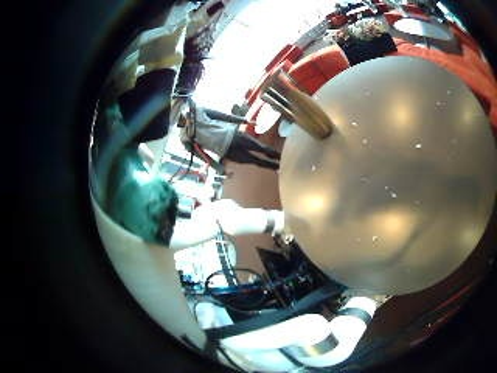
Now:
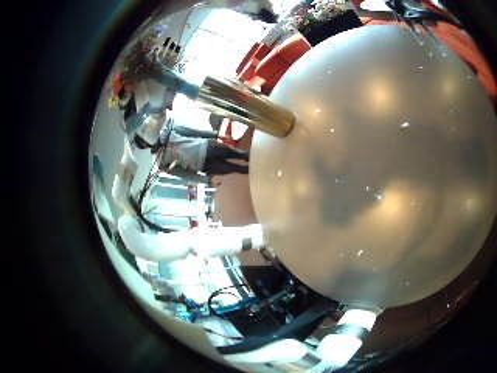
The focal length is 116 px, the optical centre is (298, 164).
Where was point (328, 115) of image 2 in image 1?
[362, 129]
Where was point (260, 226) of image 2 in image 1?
[283, 213]
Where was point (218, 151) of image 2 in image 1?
[243, 141]
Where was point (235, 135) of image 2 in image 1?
[258, 130]
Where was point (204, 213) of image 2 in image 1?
[208, 197]
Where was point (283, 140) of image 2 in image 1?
[320, 143]
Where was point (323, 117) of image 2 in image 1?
[358, 130]
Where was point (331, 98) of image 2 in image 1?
[366, 116]
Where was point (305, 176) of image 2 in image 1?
[336, 175]
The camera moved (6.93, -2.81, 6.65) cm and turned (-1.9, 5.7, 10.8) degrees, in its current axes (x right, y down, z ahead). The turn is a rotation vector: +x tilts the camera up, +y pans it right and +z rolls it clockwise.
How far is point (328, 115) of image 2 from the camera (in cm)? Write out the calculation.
Same point in image 1: (362, 129)
Lens distortion: too large to triangulate
Depth ≈ 28.1 cm
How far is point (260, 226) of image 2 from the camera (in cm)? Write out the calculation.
Same point in image 1: (283, 213)
Lens distortion: too large to triangulate
Depth ≈ 39.9 cm
